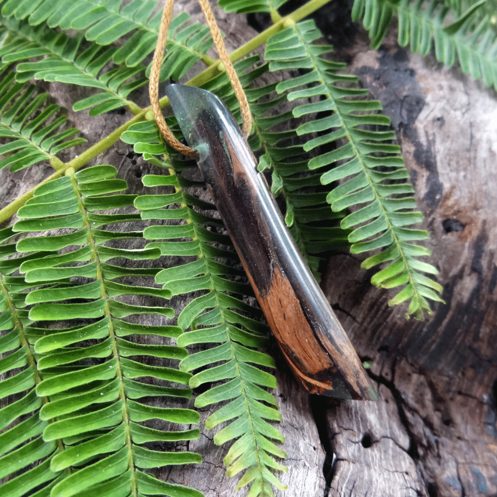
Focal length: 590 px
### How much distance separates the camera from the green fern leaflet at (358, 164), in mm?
Around 108 mm.

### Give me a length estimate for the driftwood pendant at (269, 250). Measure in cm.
6.1 cm.

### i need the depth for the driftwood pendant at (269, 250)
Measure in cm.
The depth is 10.0 cm.

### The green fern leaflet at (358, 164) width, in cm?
roughly 1.5 cm

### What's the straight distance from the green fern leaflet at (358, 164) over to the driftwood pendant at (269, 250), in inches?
Just about 1.0 in.

